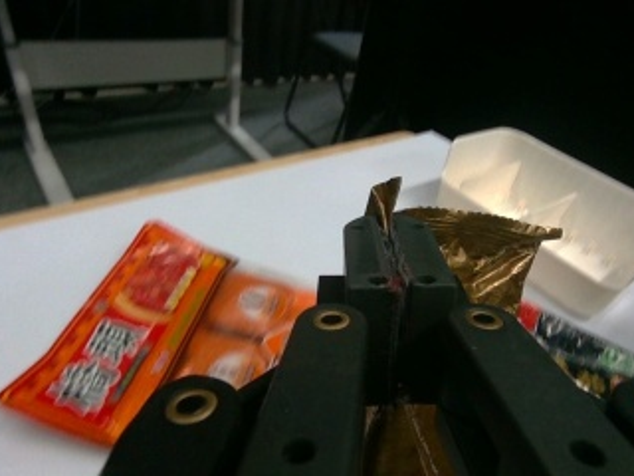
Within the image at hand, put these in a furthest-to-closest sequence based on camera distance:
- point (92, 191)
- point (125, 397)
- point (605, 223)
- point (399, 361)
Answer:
point (92, 191) → point (605, 223) → point (125, 397) → point (399, 361)

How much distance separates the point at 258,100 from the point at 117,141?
807 millimetres

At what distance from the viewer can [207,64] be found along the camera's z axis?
5.819 feet

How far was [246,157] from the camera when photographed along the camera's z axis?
1.839m

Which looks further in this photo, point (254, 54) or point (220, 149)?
point (254, 54)

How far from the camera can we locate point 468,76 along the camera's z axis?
1.348 m

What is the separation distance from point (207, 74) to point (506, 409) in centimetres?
194.1

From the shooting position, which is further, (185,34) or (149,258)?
(185,34)

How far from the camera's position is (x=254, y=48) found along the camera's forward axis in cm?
234.0

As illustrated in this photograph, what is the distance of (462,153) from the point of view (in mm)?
503

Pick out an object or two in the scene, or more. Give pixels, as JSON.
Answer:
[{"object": "crinkled foil packet", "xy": [484, 254]}]

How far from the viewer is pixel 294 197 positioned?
510 millimetres

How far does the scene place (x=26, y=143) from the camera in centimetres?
160.8

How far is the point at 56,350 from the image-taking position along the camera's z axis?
29.8 centimetres

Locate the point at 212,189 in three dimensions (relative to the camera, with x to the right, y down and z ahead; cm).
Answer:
(-11.7, -5.5, 49.6)

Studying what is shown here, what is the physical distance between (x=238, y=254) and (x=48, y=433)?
201 millimetres

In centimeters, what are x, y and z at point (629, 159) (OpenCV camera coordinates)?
(70.1, -17.6, 92.0)

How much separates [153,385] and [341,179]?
35.4 cm
